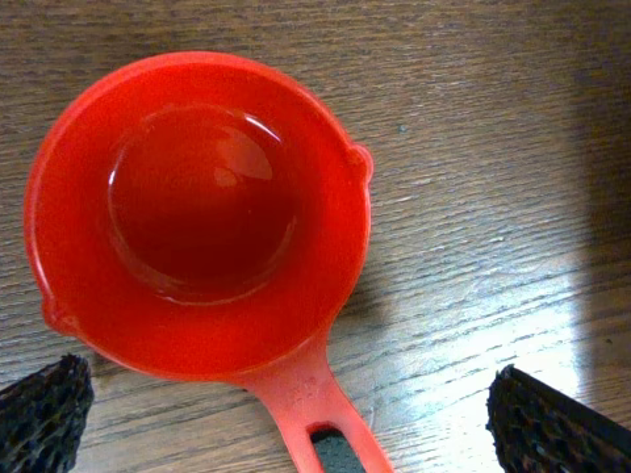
Operator: Estimate the camera's range to the surface at <300, 400>. Answer in centimeters. Format: JSON
Robot: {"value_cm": 10.3}
Operator: How far off is the surface at <505, 234> from whoever took this picture (centimeters)? Format: JSON
Robot: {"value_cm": 12.1}
Operator: I want to know how far the surface at <287, 206> is from the camera. Answer in centimeters. Format: JSON
Robot: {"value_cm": 9.8}
Operator: How far is the surface at <448, 425> from where the picture was taken (centimeters)? Format: JSON
Robot: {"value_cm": 12.5}
